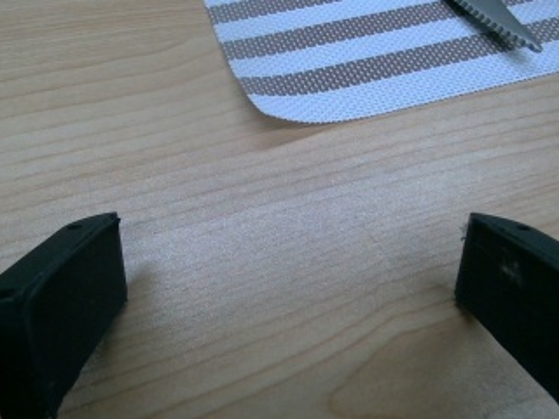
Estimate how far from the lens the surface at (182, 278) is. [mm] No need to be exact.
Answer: 98 mm
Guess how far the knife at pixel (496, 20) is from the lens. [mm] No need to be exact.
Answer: 148 mm
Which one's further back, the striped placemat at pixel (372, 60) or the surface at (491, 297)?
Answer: the striped placemat at pixel (372, 60)
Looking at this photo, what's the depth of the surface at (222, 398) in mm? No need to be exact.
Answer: 86 mm
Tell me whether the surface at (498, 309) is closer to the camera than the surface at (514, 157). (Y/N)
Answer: Y
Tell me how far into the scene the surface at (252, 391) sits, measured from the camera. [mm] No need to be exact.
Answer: 87 mm
